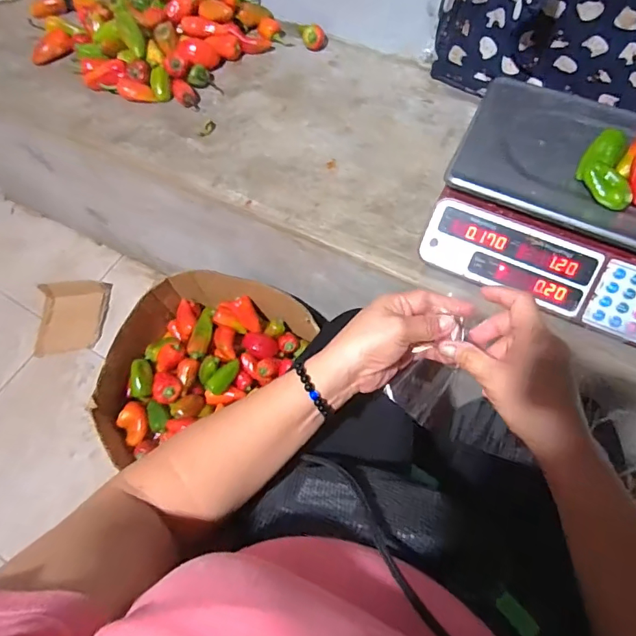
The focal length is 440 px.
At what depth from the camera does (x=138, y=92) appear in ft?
2.512

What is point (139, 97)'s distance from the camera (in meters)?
0.768

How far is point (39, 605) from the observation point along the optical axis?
0.215 metres

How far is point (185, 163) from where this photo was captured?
2.437 feet

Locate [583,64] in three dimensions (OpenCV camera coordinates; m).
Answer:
(0.405, -0.387, 0.627)

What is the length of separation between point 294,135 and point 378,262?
0.944ft

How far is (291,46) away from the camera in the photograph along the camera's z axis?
0.821m

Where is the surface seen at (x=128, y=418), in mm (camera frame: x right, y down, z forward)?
(-328, 171, 803)

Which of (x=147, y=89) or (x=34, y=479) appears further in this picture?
(x=34, y=479)

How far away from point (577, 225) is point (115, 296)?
1055mm

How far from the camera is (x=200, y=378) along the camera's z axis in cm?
84.6

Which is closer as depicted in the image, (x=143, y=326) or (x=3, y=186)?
(x=143, y=326)

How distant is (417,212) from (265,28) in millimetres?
502

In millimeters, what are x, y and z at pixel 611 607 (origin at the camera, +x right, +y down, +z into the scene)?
(187, 181, 293)

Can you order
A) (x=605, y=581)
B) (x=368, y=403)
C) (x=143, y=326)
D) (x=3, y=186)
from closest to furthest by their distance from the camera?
(x=605, y=581) < (x=368, y=403) < (x=143, y=326) < (x=3, y=186)

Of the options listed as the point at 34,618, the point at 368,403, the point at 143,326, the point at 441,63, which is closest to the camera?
the point at 34,618

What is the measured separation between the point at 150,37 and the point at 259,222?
0.412 m

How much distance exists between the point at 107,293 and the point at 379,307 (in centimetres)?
97.0

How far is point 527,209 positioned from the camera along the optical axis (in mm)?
534

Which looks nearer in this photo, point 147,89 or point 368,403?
point 368,403

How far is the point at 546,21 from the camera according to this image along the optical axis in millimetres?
596

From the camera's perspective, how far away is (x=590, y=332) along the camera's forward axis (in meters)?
0.536

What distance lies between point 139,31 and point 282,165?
14.22 inches
